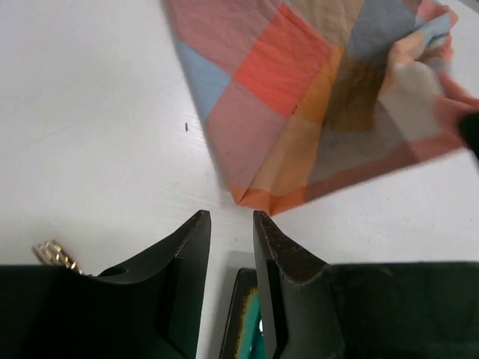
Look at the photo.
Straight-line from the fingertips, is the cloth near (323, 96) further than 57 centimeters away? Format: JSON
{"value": false}

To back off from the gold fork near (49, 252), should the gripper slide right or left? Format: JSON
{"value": "right"}

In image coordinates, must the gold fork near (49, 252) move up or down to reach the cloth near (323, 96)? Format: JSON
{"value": "up"}

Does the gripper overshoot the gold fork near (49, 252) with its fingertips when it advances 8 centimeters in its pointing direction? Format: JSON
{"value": true}

